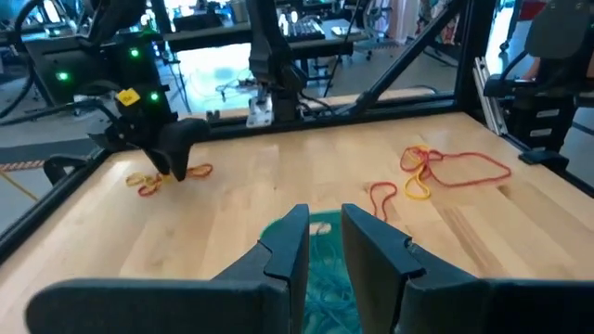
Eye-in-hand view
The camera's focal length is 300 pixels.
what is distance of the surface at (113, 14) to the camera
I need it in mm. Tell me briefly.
Close to 345mm.
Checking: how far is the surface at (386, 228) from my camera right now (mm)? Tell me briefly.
About 83mm.
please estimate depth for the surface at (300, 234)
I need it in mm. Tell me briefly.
About 79mm.
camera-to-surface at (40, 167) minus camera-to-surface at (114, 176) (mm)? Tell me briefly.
The surface at (40, 167) is 1920mm farther back.
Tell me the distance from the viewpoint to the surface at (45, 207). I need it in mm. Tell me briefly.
The camera is 443mm from the surface at (45, 207).
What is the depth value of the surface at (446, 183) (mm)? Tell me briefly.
It's about 413mm away.
